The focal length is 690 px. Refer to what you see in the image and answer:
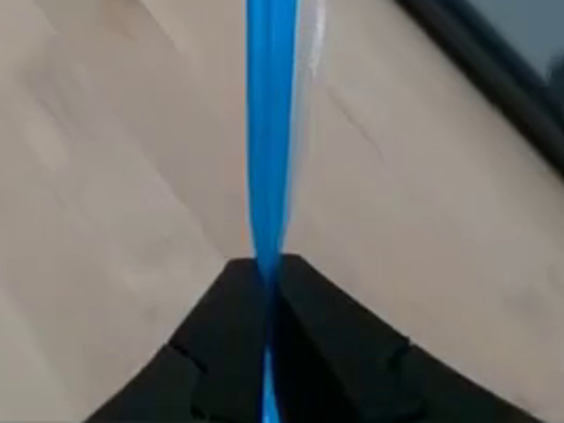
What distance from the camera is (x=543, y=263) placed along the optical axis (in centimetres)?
33.7

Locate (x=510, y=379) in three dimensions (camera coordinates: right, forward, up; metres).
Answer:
(0.099, 0.321, -0.073)

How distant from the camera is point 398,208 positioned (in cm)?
33.8

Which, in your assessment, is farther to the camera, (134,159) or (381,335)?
(134,159)

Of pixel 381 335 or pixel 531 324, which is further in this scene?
pixel 531 324

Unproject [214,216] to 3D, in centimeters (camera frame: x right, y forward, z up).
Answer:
(-3.3, 32.9, -0.2)

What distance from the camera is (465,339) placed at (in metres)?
0.324

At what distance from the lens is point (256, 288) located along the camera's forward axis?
9.2 centimetres

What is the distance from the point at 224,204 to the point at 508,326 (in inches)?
5.52

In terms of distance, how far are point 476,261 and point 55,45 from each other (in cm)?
23.7

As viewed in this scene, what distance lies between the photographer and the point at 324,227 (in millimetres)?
333

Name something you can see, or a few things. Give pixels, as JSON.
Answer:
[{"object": "blue utensil", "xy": [271, 37]}]

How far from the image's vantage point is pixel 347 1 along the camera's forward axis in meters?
0.367

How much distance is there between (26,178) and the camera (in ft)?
1.071

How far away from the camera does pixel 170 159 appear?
13.20 inches

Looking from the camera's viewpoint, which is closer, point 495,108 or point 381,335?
point 381,335

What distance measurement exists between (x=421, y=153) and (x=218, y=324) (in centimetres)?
28.0

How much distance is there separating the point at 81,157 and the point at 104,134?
0.66 inches
